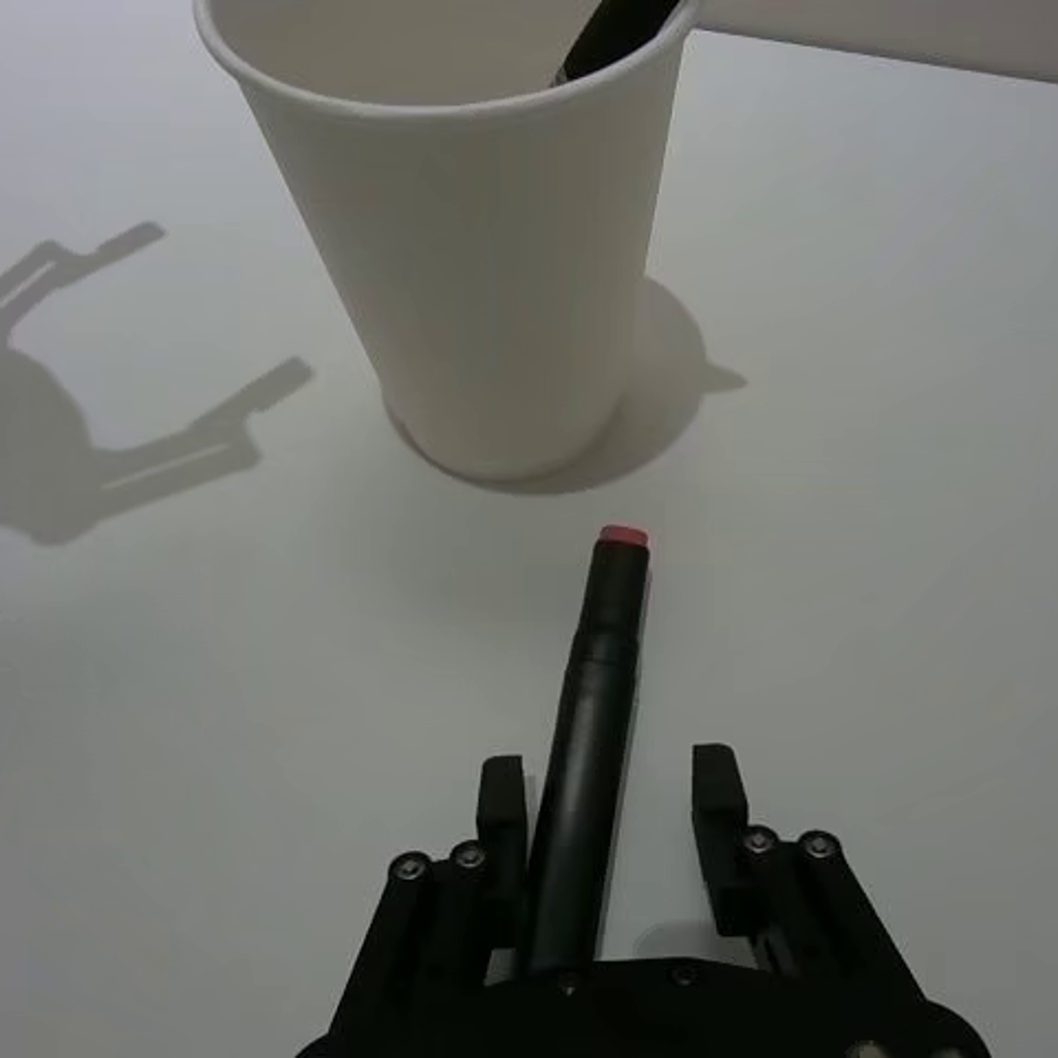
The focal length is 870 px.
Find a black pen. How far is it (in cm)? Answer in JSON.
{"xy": [587, 715], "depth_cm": 18.2}
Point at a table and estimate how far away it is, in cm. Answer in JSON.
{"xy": [1037, 441], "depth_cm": 24.2}
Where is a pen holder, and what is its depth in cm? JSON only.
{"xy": [479, 234], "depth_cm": 15.5}
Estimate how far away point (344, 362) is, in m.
0.256
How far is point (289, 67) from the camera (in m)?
0.172
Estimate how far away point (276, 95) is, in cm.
13.3
